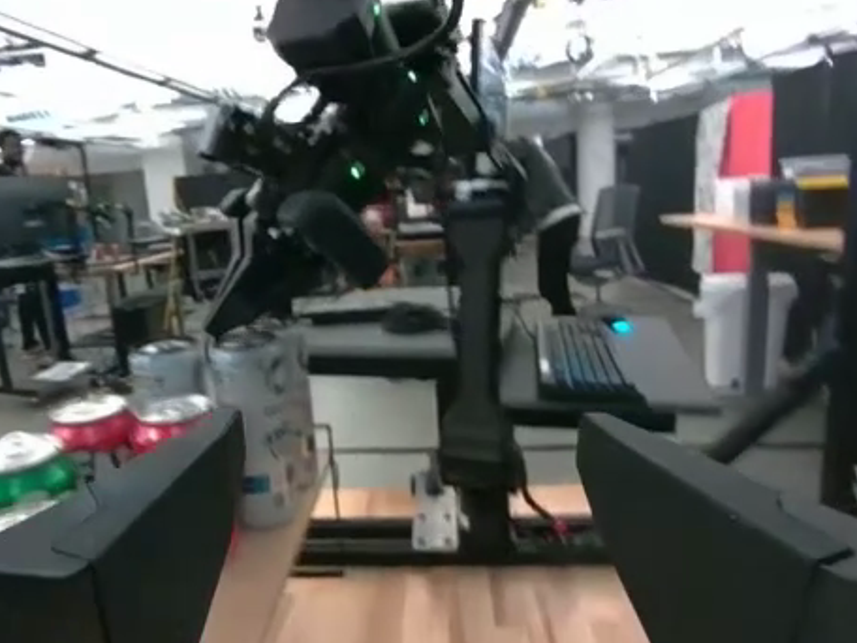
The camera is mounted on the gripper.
the white can at pixel x=249, y=365 side relative to gripper (left/right): left
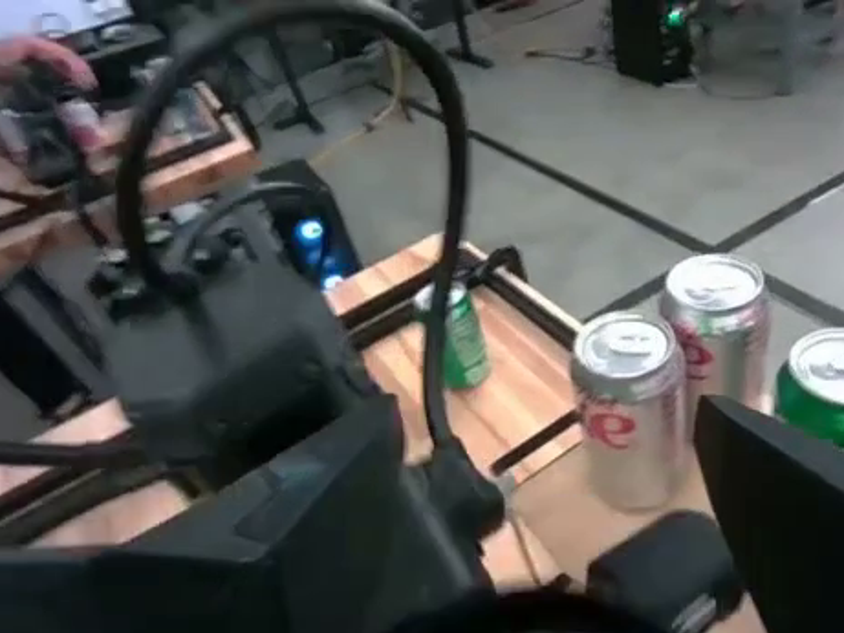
the silver can at pixel x=627, y=359 side relative to gripper (left/right): right
